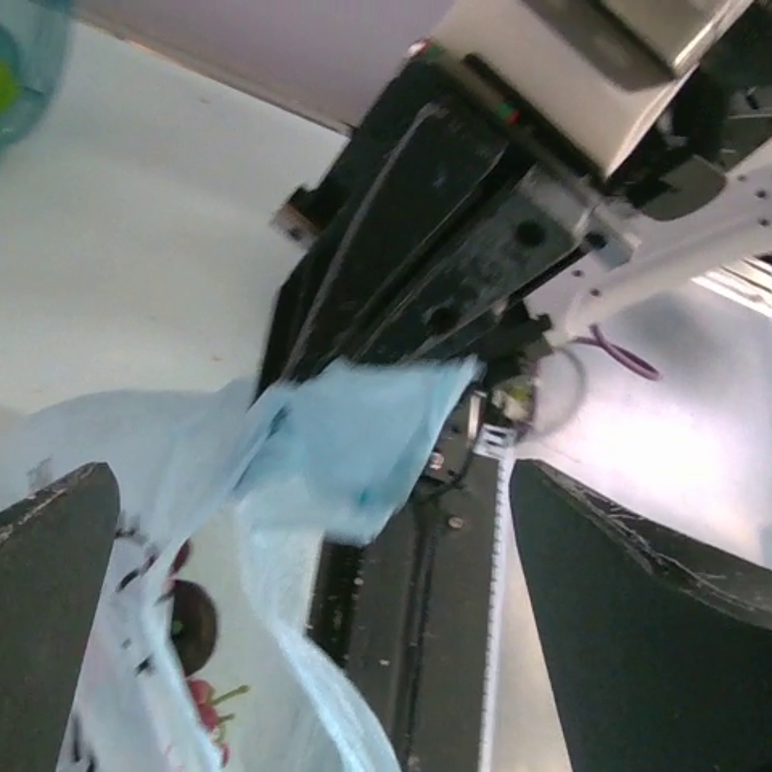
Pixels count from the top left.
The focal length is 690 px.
If the robot moves its gripper to the right, does the gripper move toward the dark round fruit at (192,603)? Write 1 for yes and 0 for no.
0

Would carrying the bag at (287,470) to the dark round fruit at (192,603) move it farther from the camera or closer to the camera?
Farther

Answer down or up: on screen, which way is the bag at (287,470) from the dark round fruit at (192,603)?
Up

